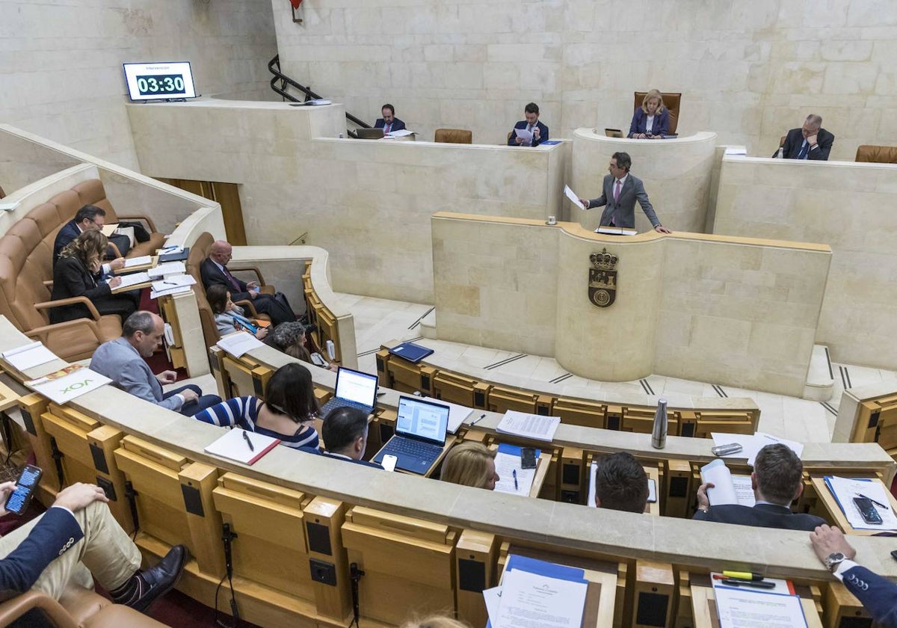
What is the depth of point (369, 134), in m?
8.97
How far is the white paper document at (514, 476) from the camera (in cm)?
324.8
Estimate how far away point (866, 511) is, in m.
2.98
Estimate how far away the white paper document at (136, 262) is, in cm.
652.7
